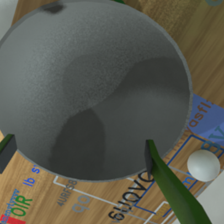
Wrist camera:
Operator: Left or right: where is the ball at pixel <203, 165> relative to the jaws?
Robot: Right, judging by the image.
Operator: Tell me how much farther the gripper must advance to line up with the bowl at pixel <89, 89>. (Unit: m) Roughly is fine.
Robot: 0.11 meters in the pointing direction.
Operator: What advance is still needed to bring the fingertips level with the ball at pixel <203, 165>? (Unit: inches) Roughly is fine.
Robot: About 3 inches along the axis.
